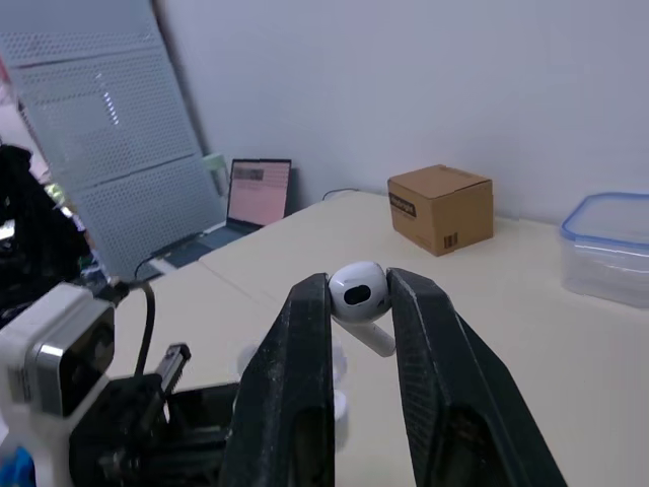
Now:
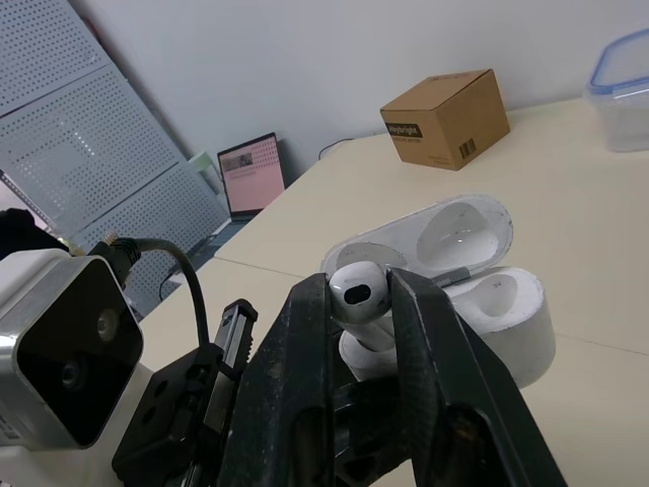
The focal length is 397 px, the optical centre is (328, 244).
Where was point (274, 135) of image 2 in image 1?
[290, 162]
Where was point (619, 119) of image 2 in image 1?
[579, 264]
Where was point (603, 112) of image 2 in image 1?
[569, 253]
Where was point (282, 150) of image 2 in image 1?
[293, 178]
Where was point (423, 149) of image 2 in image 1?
[413, 227]
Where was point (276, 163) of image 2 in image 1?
[283, 188]
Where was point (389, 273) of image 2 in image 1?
on the gripper
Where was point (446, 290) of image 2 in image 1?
hidden
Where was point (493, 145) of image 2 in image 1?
[473, 245]
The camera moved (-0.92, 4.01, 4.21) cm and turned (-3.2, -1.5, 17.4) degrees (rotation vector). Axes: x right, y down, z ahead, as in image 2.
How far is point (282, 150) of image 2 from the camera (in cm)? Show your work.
Match in image 1: (293, 178)
Lens distortion: small
With the camera's turn undone = (293, 178) rotated by (3.2, 1.5, -17.4) degrees = (281, 168)
Disparity in y = 168 - 150 = 18 px
Pixels from centre = 168 - 244 = -76 px
Depth = (focal length * move down - pixels from centre * move ahead) / disparity = (397 * 4.01 - (-76) * 4.21) / 18 = (1591.97 - (-319.96)) / 18 = 1911.93 / 18 = 106.2 cm
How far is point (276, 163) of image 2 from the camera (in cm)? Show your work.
Match in image 1: (283, 188)
Lens distortion: small
With the camera's turn undone = (283, 188) rotated by (3.2, 1.5, -17.4) degrees = (275, 180)
Disparity in y = 180 - 163 = 17 px
Pixels from centre = 180 - 244 = -64 px
Depth = (focal length * move down - pixels from centre * move ahead) / disparity = (397 * 4.01 - (-64) * 4.21) / 17 = (1591.97 - (-269.44)) / 17 = 1861.41 / 17 = 109.5 cm
